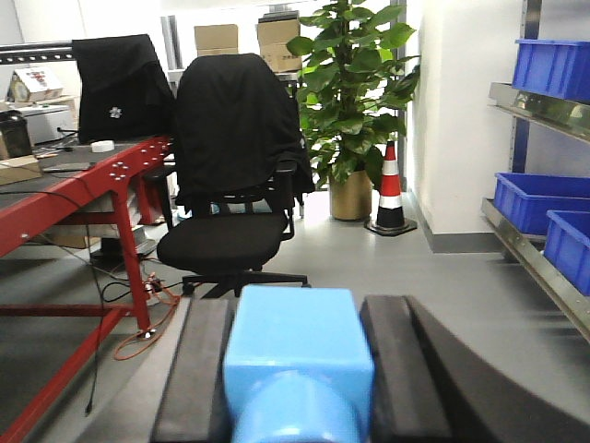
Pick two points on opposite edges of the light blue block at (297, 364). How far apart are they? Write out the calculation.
True size ≈ 2.7 cm
Edge pixels: (224, 364), (372, 364)
Size in the image = 372 - 224 = 148 px
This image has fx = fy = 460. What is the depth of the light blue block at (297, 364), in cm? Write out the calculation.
Distance = focal length * true size / size in the image = 460 * 2.7 / 148 = 8.4 cm
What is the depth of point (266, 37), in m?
2.67
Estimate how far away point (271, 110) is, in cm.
195.8
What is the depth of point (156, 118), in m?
2.05
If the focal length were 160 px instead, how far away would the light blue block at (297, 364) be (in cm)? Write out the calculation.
Distance = focal length * true size / size in the image = 160 * 2.7 / 148 = 2.9 cm
